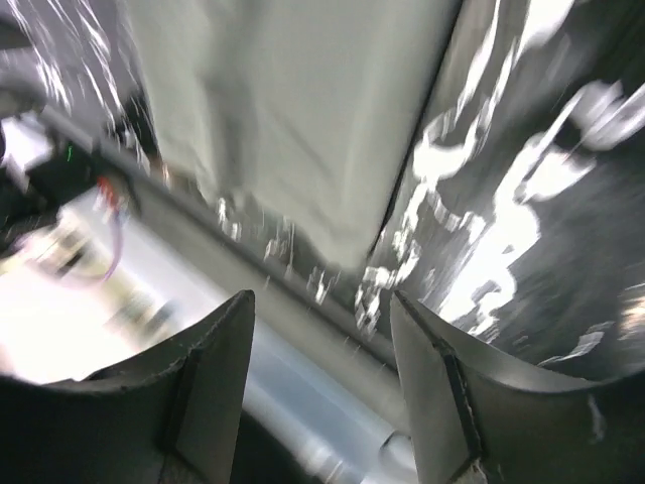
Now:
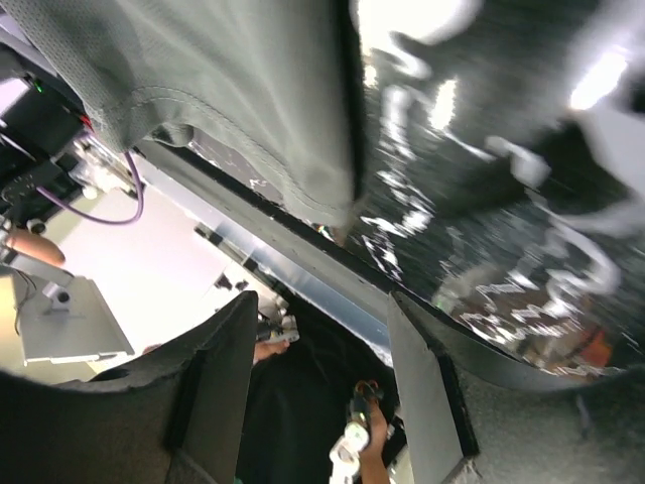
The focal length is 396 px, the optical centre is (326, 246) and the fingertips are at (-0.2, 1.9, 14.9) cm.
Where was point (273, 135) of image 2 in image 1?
[328, 202]
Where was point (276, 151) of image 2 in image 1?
[325, 216]
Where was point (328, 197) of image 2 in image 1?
[357, 245]
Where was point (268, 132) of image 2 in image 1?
[324, 201]
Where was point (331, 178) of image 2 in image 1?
[363, 233]
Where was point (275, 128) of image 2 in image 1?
[333, 199]
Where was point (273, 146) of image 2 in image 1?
[325, 213]
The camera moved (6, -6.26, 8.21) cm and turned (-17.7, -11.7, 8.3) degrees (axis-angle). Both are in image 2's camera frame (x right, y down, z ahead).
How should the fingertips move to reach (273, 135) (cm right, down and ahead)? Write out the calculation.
In image 1: (328, 202)
Lens distortion: small
With the camera's turn undone = (328, 202) rotated by (17.7, 11.7, -8.3) degrees = (398, 61)
Disparity in x = 398 - 273 = 125 px
Pixels from centre = 398 - 326 = 72 px
Depth = (focal length * move right - pixels from centre * move ahead) / disparity = (396 * 6 - 72 * 8.21) / 125 = (2376 - 591.12) / 125 = 1784.88 / 125 = 14.3 cm
Right of the camera = (x - centre x) * depth / focal length = (273 - 326) * 14.3 / 396 = -1.9 cm
Down from the camera = (y - centre y) * depth / focal length = (135 - 246) * 14.3 / 396 = -4.0 cm
Offset = (right, down, depth) - fingertips = (-1.9, -4.0, 14.3) - (-0.2, 1.9, 14.9) = (-1.7, -5.9, -0.6) cm
Would closing now pinch that exact spot? no
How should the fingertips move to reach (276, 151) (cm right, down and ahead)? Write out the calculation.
In image 1: (325, 216)
Lens distortion: small
With the camera's turn undone = (325, 216) rotated by (17.7, 11.7, -8.3) degrees = (396, 78)
Disparity in x = 396 - 276 = 120 px
Pixels from centre = 396 - 326 = 70 px
Depth = (focal length * move right - pixels from centre * move ahead) / disparity = (396 * 6 - 70 * 8.21) / 120 = (2376 - 574.7) / 120 = 1801.3 / 120 = 15.0 cm
Right of the camera = (x - centre x) * depth / focal length = (276 - 326) * 15.0 / 396 = -1.9 cm
Down from the camera = (y - centre y) * depth / focal length = (151 - 246) * 15.0 / 396 = -3.6 cm
Offset = (right, down, depth) - fingertips = (-1.9, -3.6, 15.0) - (-0.2, 1.9, 14.9) = (-1.7, -5.5, 0.1) cm
Would closing now pinch that exact spot? no
